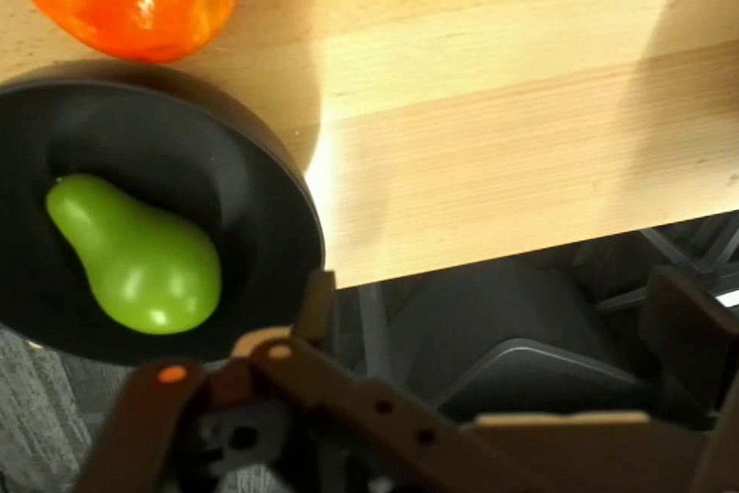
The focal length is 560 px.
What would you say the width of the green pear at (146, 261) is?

I'd say 2.1 inches.

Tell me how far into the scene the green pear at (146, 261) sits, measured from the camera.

Maybe 9.8 inches.

